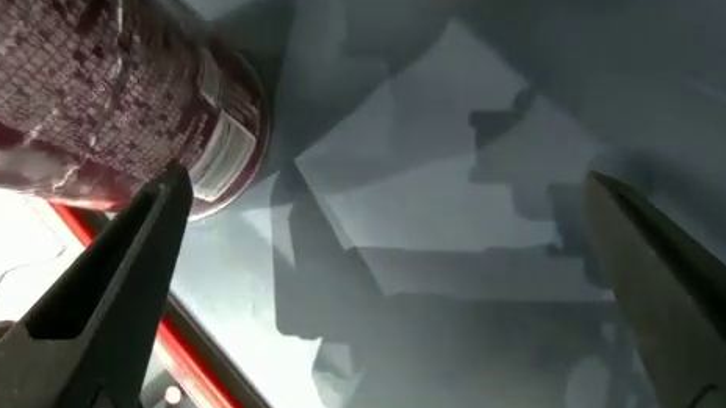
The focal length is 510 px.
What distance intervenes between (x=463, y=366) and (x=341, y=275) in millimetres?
52

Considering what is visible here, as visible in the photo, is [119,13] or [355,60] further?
[355,60]

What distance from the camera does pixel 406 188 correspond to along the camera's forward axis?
186 mm

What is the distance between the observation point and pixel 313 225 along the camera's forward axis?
186 mm

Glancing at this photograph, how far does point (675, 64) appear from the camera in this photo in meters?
0.186

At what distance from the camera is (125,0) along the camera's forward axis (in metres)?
0.085

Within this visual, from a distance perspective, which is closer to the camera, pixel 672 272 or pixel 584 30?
pixel 672 272

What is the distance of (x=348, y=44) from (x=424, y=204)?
69 millimetres

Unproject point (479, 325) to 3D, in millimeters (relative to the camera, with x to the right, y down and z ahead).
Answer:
(40, 42, 176)

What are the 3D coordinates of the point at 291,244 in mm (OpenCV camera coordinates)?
(-26, 15, 186)

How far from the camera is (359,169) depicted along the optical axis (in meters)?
0.188

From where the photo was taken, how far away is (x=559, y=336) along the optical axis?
0.174 meters

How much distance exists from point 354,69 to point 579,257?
10.6cm

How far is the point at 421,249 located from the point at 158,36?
115 millimetres

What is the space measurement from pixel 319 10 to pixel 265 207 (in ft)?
0.265

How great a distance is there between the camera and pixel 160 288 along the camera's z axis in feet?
0.333

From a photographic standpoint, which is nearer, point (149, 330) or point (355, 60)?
point (149, 330)

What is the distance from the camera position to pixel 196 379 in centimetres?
17.8

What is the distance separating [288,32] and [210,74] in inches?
3.31

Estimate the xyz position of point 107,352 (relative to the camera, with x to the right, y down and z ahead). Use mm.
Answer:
(-40, 23, 79)

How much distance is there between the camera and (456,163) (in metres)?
0.186
